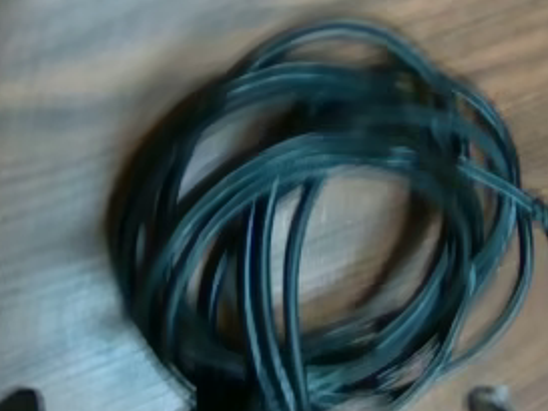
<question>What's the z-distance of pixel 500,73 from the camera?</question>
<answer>7.9in</answer>
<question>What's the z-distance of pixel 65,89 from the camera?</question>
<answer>6.0in</answer>
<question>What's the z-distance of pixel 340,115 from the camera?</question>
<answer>7.1in</answer>
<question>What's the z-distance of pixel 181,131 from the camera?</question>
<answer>6.6in</answer>
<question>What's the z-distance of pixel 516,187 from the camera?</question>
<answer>8.6in</answer>
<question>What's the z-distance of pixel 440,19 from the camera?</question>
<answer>7.2in</answer>
